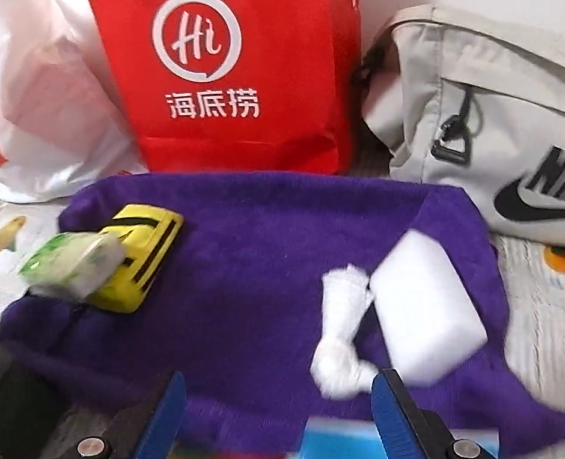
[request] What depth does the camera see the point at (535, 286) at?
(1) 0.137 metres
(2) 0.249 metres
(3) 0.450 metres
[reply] 2
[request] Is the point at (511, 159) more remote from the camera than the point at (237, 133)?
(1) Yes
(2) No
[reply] 2
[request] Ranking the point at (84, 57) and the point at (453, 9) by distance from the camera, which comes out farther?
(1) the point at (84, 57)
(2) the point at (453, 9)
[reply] 1
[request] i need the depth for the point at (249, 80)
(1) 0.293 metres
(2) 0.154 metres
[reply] 1
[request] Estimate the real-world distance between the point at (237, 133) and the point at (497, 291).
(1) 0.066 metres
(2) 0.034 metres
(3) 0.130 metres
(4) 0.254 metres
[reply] 4
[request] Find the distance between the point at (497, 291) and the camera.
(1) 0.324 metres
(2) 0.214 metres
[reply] 2
